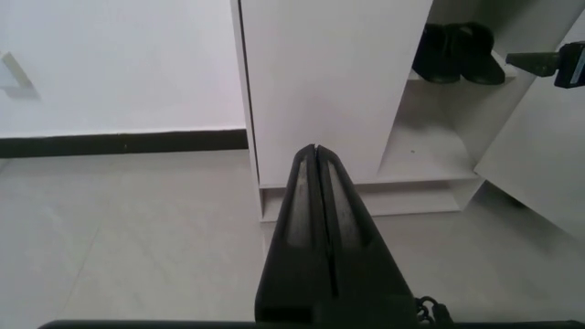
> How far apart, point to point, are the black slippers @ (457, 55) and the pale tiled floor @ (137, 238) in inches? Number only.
25.3
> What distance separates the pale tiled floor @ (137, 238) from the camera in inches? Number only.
22.5
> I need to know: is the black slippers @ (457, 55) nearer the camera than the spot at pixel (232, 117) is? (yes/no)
Yes.
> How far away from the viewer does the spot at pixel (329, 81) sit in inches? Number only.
14.7
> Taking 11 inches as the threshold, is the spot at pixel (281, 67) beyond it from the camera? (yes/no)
Yes.
